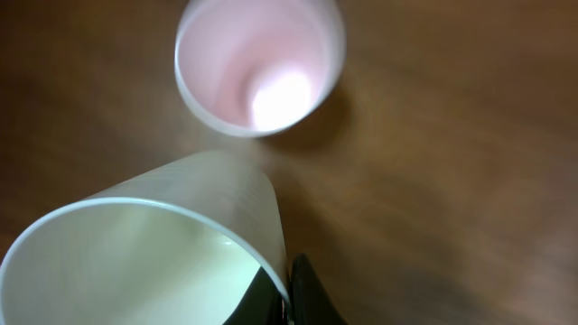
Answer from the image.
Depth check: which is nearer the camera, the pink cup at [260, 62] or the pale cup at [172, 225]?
The pale cup is closer.
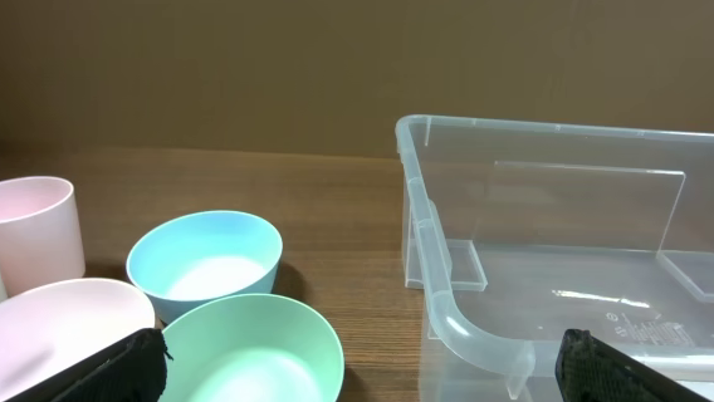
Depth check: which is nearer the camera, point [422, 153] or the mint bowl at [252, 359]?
The mint bowl at [252, 359] is closer.
